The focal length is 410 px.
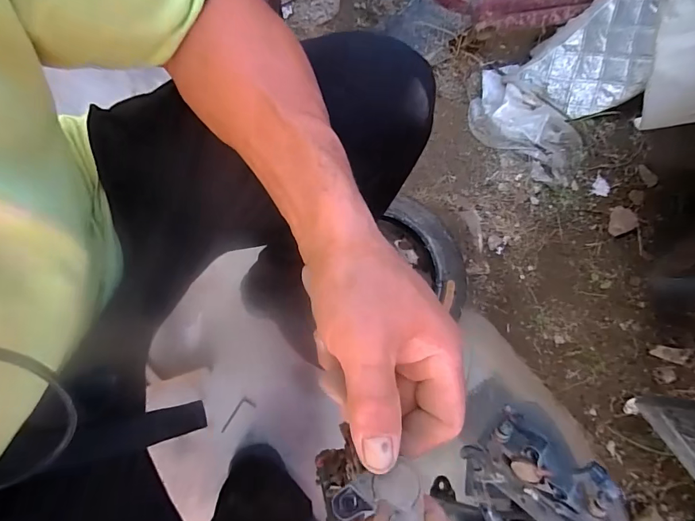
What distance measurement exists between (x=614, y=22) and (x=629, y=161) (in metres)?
0.29

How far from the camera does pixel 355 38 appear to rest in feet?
1.15

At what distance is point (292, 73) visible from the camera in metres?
0.28

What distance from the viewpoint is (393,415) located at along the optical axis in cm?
19.2

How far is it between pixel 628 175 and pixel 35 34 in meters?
1.07

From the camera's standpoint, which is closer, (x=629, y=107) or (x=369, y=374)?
(x=369, y=374)

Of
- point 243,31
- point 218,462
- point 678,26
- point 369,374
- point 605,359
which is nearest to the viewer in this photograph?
point 369,374

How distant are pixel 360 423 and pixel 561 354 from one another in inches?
31.17

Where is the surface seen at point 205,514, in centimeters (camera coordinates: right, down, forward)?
(-24.0, 42.9, 69.5)

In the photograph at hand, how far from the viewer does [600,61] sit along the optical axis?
898 mm

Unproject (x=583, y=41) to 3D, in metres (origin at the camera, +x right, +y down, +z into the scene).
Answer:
(0.522, -0.485, 0.909)

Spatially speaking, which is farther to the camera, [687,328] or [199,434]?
[687,328]

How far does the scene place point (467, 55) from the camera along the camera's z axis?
0.99 m

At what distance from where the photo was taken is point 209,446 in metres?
0.75

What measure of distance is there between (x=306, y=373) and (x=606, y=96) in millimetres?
886

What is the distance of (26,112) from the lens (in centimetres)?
24.4

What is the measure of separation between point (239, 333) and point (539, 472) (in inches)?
24.15

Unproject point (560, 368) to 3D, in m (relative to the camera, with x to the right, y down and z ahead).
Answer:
(0.433, 0.219, 0.836)

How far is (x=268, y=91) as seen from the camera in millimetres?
269

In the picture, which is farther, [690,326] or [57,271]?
[690,326]

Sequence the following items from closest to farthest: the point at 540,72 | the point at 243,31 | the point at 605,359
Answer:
the point at 243,31, the point at 605,359, the point at 540,72

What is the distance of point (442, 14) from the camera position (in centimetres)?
100.1

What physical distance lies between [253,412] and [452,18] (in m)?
0.99
